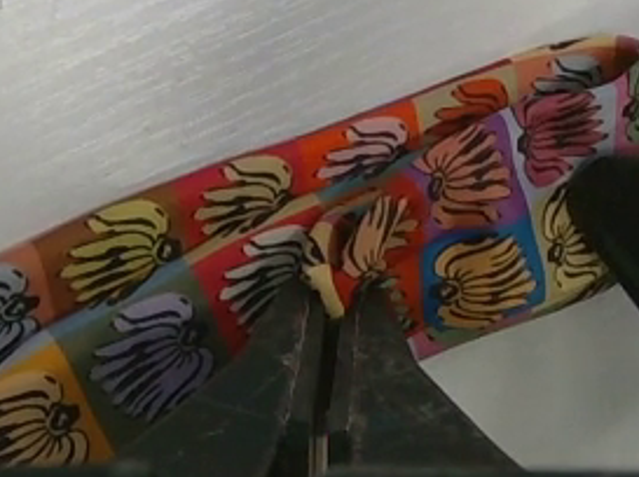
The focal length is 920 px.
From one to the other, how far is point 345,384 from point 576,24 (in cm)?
10.3

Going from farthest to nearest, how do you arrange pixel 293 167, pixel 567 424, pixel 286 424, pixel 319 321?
pixel 567 424 → pixel 293 167 → pixel 319 321 → pixel 286 424

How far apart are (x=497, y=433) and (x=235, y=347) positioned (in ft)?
0.212

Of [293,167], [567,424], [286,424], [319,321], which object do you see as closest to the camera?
[286,424]

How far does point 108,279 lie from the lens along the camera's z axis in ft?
0.456

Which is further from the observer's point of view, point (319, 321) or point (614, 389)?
point (614, 389)

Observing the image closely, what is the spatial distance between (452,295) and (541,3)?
0.058 metres

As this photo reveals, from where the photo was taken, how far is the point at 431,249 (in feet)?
0.488

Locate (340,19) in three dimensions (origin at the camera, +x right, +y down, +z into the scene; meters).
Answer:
(0.004, -0.036, 0.150)

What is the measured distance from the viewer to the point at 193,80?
0.462ft

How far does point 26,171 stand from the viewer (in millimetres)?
133

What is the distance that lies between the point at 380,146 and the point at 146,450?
0.270ft

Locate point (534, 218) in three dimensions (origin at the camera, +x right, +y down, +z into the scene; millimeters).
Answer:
(37, -3, 154)

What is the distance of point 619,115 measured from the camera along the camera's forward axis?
0.158 m

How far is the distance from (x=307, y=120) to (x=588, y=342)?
3.10 inches

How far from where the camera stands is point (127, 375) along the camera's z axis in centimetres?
13.6

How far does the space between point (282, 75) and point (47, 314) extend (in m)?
0.051

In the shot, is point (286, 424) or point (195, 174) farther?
point (195, 174)

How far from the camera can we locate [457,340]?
0.157 metres

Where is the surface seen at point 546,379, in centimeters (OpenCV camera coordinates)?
(4.6, 2.8, 18.3)

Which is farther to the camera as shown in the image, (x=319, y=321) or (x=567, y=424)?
(x=567, y=424)

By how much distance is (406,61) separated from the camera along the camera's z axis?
0.513ft

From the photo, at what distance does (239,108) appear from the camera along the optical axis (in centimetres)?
14.5
